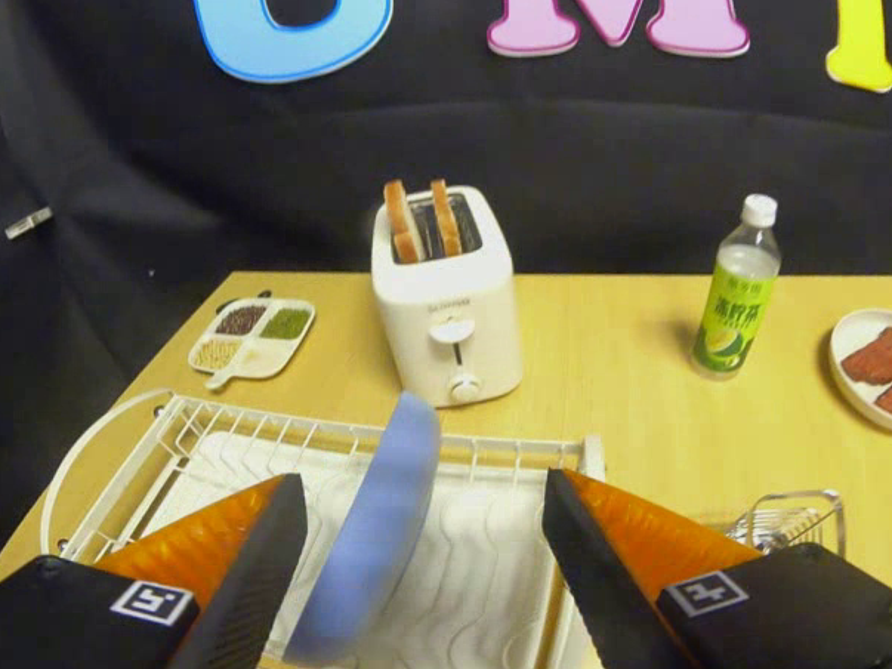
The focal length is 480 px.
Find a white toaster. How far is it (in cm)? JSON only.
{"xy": [446, 296], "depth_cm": 38.2}
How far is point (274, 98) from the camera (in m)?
0.582
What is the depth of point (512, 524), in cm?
32.8
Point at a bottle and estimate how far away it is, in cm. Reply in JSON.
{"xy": [747, 252], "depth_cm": 35.0}
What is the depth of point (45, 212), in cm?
67.1
